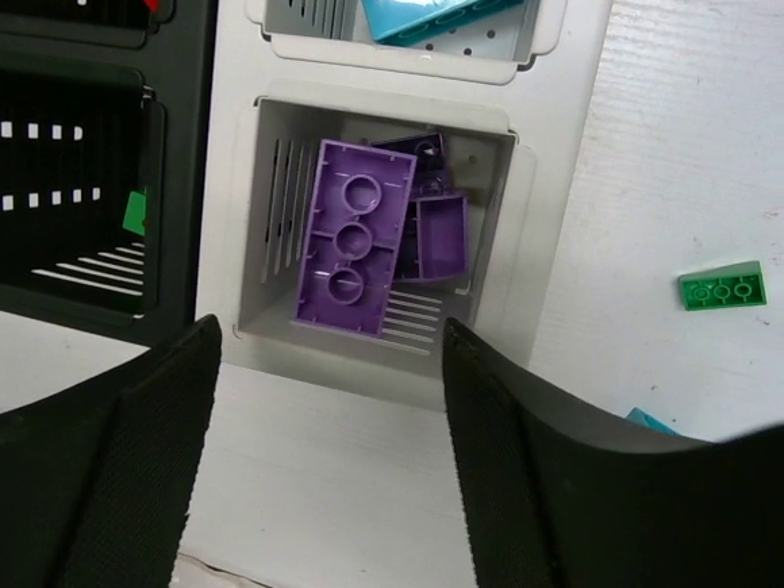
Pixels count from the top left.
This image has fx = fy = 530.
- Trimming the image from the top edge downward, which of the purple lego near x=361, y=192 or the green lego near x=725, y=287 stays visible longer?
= the green lego
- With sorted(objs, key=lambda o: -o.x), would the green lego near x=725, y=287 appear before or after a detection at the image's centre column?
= before
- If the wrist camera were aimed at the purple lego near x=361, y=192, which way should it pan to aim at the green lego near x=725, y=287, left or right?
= right
